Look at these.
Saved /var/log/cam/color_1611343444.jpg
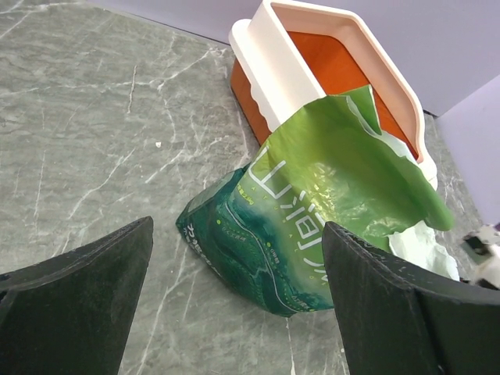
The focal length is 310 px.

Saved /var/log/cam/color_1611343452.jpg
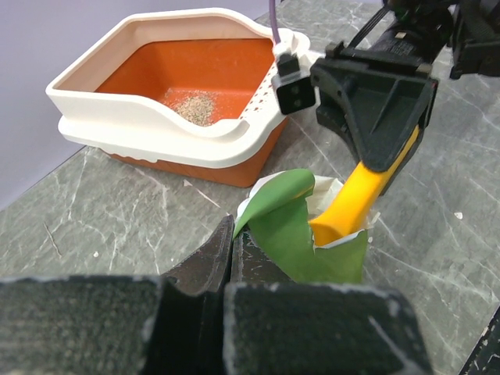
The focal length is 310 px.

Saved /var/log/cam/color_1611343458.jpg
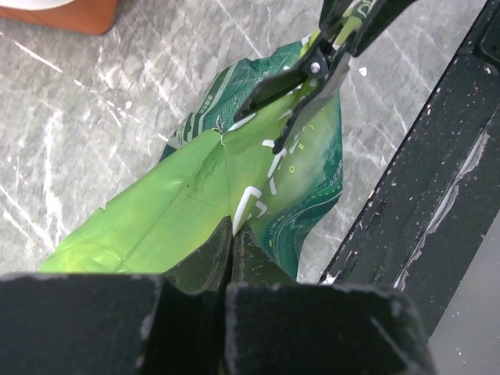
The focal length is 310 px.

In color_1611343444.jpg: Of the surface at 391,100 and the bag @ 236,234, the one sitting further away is the surface at 391,100.
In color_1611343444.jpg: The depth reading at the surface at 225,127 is 20.9 inches.
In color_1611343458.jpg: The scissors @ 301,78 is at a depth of 5.4 inches.
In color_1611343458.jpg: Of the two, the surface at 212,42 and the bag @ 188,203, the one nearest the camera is the bag @ 188,203.
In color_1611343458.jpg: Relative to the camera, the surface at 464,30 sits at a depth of 12.8 inches.
